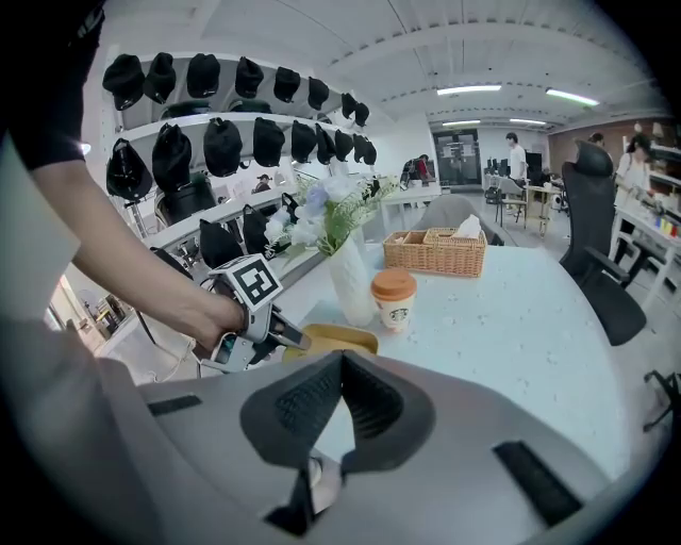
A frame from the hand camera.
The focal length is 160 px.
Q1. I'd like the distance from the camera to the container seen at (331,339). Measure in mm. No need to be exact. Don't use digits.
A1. Three hundred twenty-nine millimetres

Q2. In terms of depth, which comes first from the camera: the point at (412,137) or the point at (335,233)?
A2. The point at (335,233)

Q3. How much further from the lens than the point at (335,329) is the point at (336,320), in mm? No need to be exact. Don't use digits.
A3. Seventy-two millimetres

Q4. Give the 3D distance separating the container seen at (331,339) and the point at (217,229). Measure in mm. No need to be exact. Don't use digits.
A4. Five hundred fifty-one millimetres

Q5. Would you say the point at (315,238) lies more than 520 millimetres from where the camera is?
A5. No

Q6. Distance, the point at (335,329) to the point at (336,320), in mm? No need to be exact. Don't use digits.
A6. Seventy-two millimetres

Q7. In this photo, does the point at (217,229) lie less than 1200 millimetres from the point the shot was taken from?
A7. Yes

